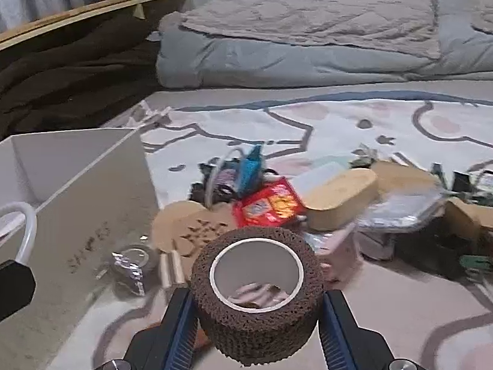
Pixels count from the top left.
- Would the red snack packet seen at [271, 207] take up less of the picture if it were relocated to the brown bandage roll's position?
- No
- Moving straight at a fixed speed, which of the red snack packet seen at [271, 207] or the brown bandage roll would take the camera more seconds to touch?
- The red snack packet
